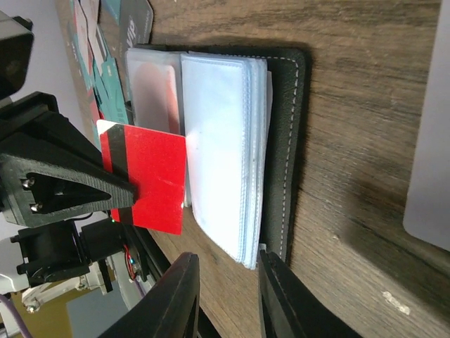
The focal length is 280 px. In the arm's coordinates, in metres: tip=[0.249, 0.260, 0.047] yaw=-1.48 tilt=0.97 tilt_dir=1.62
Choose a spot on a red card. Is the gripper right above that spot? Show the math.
Red card: at (148, 156)
Going straight down, the gripper lands at: (300, 232)
Offset right in the image ≈ -0.093 m
Offset up in the image ≈ 0.012 m
Image right, in the arm's axes = (cos(yaw), sin(yaw)) = (cos(-1.48), sin(-1.48)) = (0.091, -0.996)
Image up, in the arm's axes = (-sin(yaw), cos(yaw)) = (0.996, 0.091)
Move = offset right × image right + offset up × image up = -0.093 × (0.091, -0.996) + 0.012 × (0.996, 0.091) = (0.003, 0.094) m
Target = tip + move = (0.249, 0.260) + (0.003, 0.094) = (0.252, 0.354) m
Length of the move = √(0.003² + 0.094²) = 0.094 m
Lined up (within 0.02 m)? 0.094 ≥ 0.02, so no
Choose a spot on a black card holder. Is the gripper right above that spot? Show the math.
Black card holder: at (288, 63)
Going straight down, the gripper lands at: (300, 232)
Offset right in the image ≈ -0.009 m
Offset up in the image ≈ 0.066 m
Image right, in the arm's axes = (cos(yaw), sin(yaw)) = (cos(-1.48), sin(-1.48)) = (0.091, -0.996)
Image up, in the arm's axes = (-sin(yaw), cos(yaw)) = (0.996, 0.091)
Move = offset right × image right + offset up × image up = -0.009 × (0.091, -0.996) + 0.066 × (0.996, 0.091) = (0.065, 0.015) m
Target = tip + move = (0.249, 0.260) + (0.065, 0.015) = (0.314, 0.275) m
Length of the move = √(0.065² + 0.015²) = 0.067 m
Lined up (within 0.02 m)? 0.067 ≥ 0.02, so no
